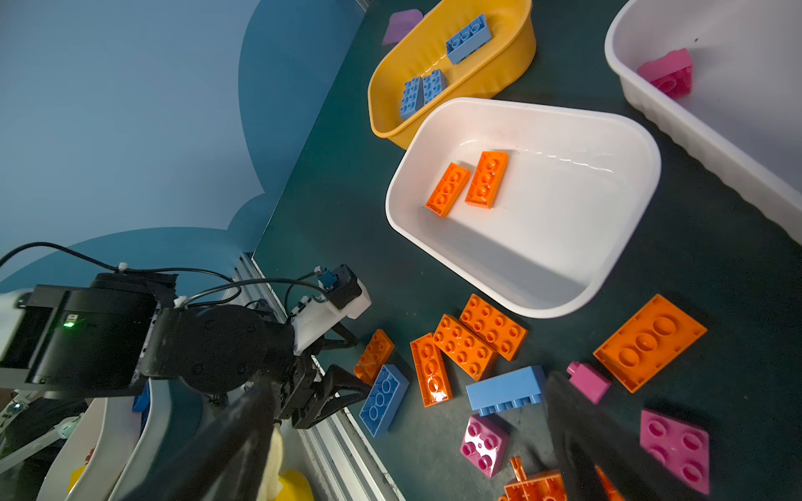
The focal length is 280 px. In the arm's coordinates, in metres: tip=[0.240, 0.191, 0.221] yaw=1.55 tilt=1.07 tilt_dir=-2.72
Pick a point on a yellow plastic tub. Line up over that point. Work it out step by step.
Yellow plastic tub: pixel (497, 65)
Where the gripper would land: (549, 380)
Offset right in the image ≈ 0.021 m, ignoring height (the point only appears left of the landing spot because of the viewpoint)
Offset up in the image ≈ 0.312 m
Image right, in the arm's axes = (cos(yaw), sin(yaw)) = (cos(1.55), sin(1.55)) = (0.021, 1.000)
Image up, in the arm's axes = (-sin(yaw), cos(yaw)) = (-1.000, 0.021)
Move = offset right × image right + offset up × image up = 0.021 × (0.021, 1.000) + 0.312 × (-1.000, 0.021) = (-0.312, 0.028) m
New position = tip + move = (0.240, 0.191) + (-0.312, 0.028) = (-0.072, 0.219) m
Length of the move = √((-0.312)² + 0.028²) = 0.313 m
Lined up to begin with (within 0.02 m)? 0.313 ≥ 0.02, so no
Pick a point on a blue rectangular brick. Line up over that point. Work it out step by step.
Blue rectangular brick: pixel (511, 390)
Where the gripper would land: (549, 380)
Offset right in the image ≈ -0.025 m
Offset up in the image ≈ -0.008 m
Image right, in the arm's axes = (cos(yaw), sin(yaw)) = (cos(1.55), sin(1.55)) = (0.021, 1.000)
Image up, in the arm's axes = (-sin(yaw), cos(yaw)) = (-1.000, 0.021)
Move = offset right × image right + offset up × image up = -0.025 × (0.021, 1.000) + (-0.008) × (-1.000, 0.021) = (0.007, -0.025) m
New position = tip + move = (0.240, 0.191) + (0.007, -0.025) = (0.247, 0.166) m
Length of the move = √(0.007² + (-0.025)²) = 0.026 m
Lined up to begin with (within 0.02 m)? 0.026 ≥ 0.02, so no
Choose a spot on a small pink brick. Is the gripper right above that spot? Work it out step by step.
Small pink brick: pixel (486, 439)
Where the gripper would land: (549, 380)
Offset right in the image ≈ -0.055 m
Offset up in the image ≈ -0.043 m
Image right, in the arm's axes = (cos(yaw), sin(yaw)) = (cos(1.55), sin(1.55)) = (0.021, 1.000)
Image up, in the arm's axes = (-sin(yaw), cos(yaw)) = (-1.000, 0.021)
Move = offset right × image right + offset up × image up = -0.055 × (0.021, 1.000) + (-0.043) × (-1.000, 0.021) = (0.042, -0.056) m
New position = tip + move = (0.240, 0.191) + (0.042, -0.056) = (0.282, 0.135) m
Length of the move = √(0.042² + (-0.056)²) = 0.070 m
Lined up (within 0.02 m)? 0.070 ≥ 0.02, so no
